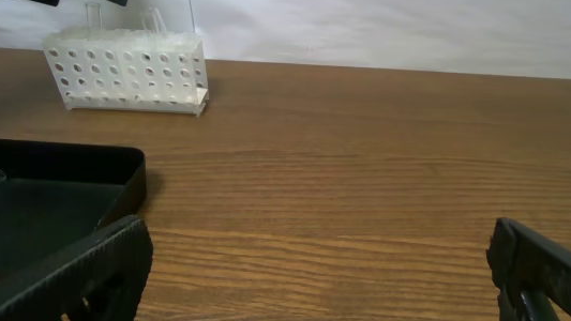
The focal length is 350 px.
The overall length of the rack at (128, 73) works out to 18.9 cm.
As the crow flies, the tray at (53, 163) to the rack at (128, 73) is 14.6 cm.
Side to side, the width of the rack at (128, 73) is about 10.2 cm.
Along the camera's viewing axis, the tray at (53, 163) is 33.6 cm out.
In this image, the depth of the rack at (128, 73) is roughly 43.7 cm.
